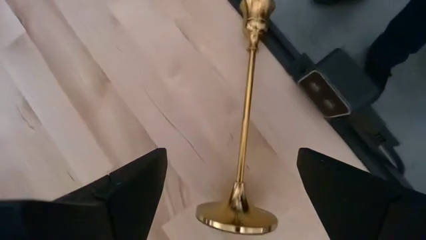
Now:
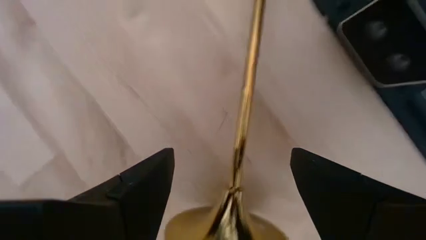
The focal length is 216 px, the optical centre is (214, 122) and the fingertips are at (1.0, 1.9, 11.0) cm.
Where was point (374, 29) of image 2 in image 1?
[313, 86]
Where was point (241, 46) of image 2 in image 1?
[240, 94]
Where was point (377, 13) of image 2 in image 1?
[314, 78]
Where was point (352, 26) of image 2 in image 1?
[304, 83]
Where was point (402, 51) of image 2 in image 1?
[329, 98]
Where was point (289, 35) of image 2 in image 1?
[269, 87]
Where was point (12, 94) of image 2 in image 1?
[88, 123]
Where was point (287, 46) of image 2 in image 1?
[269, 94]
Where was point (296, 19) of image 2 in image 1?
[273, 77]
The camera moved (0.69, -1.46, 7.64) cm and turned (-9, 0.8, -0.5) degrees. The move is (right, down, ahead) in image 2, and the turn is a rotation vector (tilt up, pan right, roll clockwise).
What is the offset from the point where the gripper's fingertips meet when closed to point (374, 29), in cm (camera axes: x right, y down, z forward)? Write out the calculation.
Match in image 1: (313, 86)
Lens distortion: small
With the camera's turn undone = (313, 86) rotated by (9, -0.8, 0.5) degrees = (314, 51)
Shift in x = 314 - 374 = -60 px
Pixels from centre = 314 - 214 = 100 px
Depth = (focal length · move right - pixels from centre · move ahead) / shift = (216 · 0.69 - 100 · 7.64) / (-60) = (149.04 - 764) / (-60) = -614.96 / (-60) = 10.2 cm
Right of the camera = (x - centre x) · depth / focal length = (374 - 214) · 10.2 / 216 = 7.6 cm
Down from the camera = (y - centre y) · depth / focal length = (29 - 122) · 10.2 / 216 = -4.4 cm
Offset = (right, down, depth) - fingertips = (7.6, -4.4, 10.2) - (1.0, 1.9, 11.0) = (6.6, -6.3, -0.8) cm
Between the fingers? no
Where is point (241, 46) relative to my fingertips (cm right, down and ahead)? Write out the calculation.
Match in image 1: (240, 94)
Lens distortion: small
With the camera's turn undone = (240, 94) rotated by (9, -0.8, 0.5) degrees = (238, 59)
Shift in y = 59 - 46 = 13 px
Pixels from centre = 59 - 122 = -63 px
Depth = (focal length · move down - pixels from centre · move ahead) / shift = (216 · (-1.46) - (-63) · 7.64) / 13 = (-315.36 - (-481.32)) / 13 = 165.96 / 13 = 12.8 cm
Right of the camera = (x - centre x) · depth / focal length = (241 - 214) · 12.8 / 216 = 1.6 cm
Down from the camera = (y - centre y) · depth / focal length = (46 - 122) · 12.8 / 216 = -4.5 cm
Offset = (right, down, depth) - fingertips = (1.6, -4.5, 12.8) - (1.0, 1.9, 11.0) = (0.6, -6.4, 1.8) cm
Between the fingers? no
